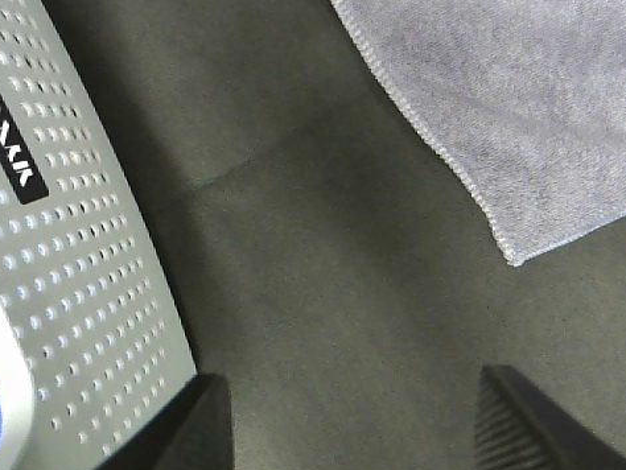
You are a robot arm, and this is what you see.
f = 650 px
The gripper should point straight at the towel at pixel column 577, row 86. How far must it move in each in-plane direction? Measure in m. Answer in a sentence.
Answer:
Depth aside, aligning with the towel at pixel column 577, row 86 needs a move of 0.11 metres right and 0.03 metres up.
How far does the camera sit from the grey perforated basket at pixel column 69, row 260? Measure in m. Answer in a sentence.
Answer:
Relative to the camera, the grey perforated basket sits at a depth of 0.24 metres.
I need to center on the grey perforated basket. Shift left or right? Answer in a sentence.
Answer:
With the gripper as reference, the grey perforated basket sits to the left.
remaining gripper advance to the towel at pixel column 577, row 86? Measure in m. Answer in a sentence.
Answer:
Counting only the direction the gripper points, the towel at pixel column 577, row 86 is ahead of the jaw tips by 0.21 metres.
